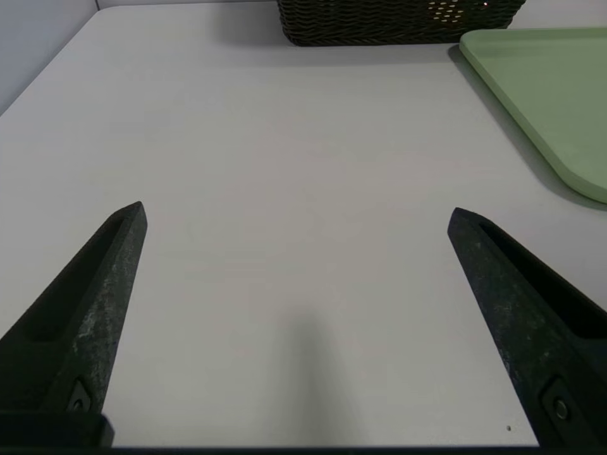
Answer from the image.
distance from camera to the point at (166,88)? Roughly 14.7 in
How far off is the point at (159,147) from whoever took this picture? Roughly 12.0 in
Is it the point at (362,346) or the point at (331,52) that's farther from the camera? The point at (331,52)
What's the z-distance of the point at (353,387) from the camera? Roughly 7.2 in
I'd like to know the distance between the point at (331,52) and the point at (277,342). Roughly 13.2 in
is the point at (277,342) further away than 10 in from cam No
